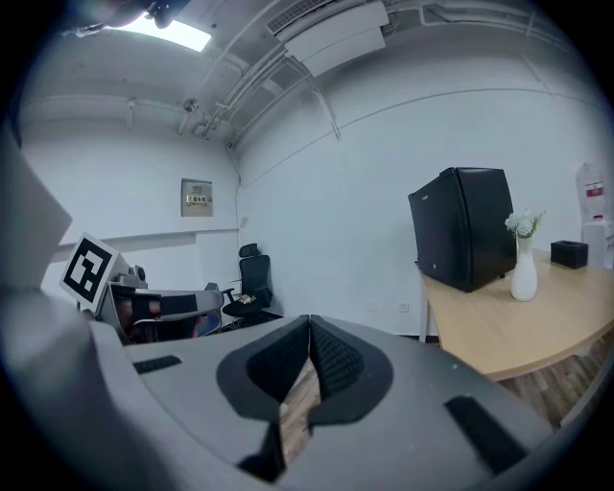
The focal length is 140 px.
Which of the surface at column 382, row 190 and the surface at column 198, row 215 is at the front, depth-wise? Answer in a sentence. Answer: Between the surface at column 198, row 215 and the surface at column 382, row 190, the nearer to the camera turns out to be the surface at column 382, row 190.
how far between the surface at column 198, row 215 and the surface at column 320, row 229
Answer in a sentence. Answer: The Euclidean distance from the surface at column 198, row 215 to the surface at column 320, row 229 measures 1.77 m.
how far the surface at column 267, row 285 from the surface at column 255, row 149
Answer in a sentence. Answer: The direct distance between the surface at column 267, row 285 and the surface at column 255, row 149 works out to 2.10 m.
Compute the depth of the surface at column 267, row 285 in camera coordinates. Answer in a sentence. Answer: Seen from the camera, the surface at column 267, row 285 lies at a depth of 1.87 m.
